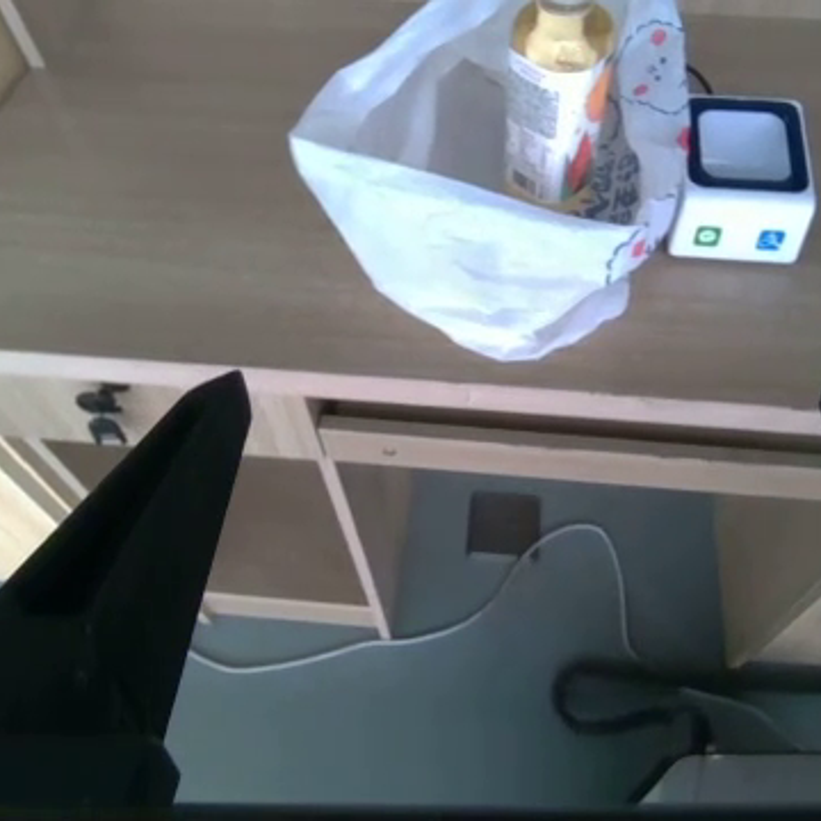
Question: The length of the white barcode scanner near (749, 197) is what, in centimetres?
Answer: ~12 centimetres

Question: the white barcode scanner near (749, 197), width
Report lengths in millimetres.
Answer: ~86 millimetres

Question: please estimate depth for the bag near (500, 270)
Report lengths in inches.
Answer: ~18 inches

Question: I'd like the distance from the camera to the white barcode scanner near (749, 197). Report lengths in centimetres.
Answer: ~52 centimetres

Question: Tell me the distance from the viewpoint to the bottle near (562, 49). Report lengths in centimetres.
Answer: ~48 centimetres

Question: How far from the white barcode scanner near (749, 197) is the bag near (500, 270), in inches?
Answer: ~8 inches

